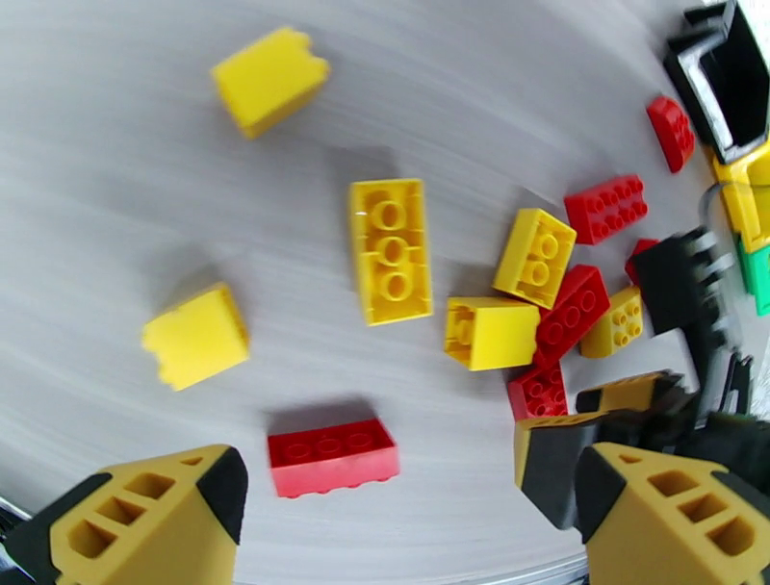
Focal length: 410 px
Looking down the gripper's axis, the fingertips are behind the red lego at pixel (346,455) by 65mm.
With respect to the fingers, the red lego at pixel (346,455) is located on the left.
